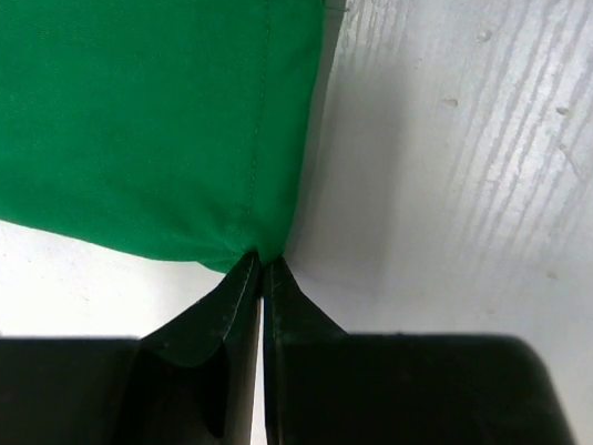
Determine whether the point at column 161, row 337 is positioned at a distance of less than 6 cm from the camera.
no
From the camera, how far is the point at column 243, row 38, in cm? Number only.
11.8
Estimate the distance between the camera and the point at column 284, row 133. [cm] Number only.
12.8
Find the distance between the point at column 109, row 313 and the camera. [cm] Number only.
18.8
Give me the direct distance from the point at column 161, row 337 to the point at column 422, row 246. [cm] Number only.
8.5
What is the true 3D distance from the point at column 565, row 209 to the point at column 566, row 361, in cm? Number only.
5.3
